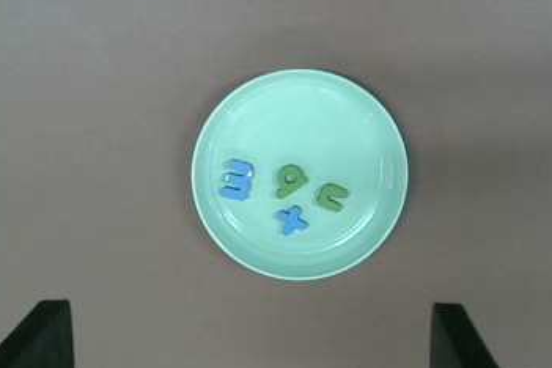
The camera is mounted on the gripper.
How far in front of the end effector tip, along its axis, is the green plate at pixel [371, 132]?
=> 417 millimeters
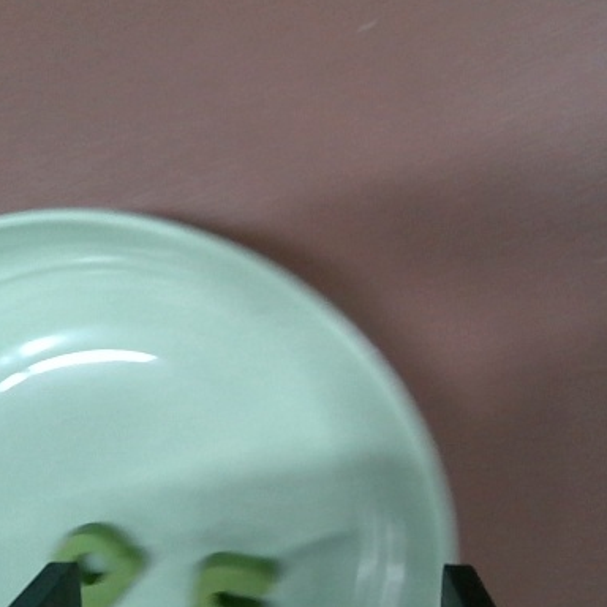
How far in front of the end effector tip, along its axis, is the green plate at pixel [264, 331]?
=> 16 millimeters
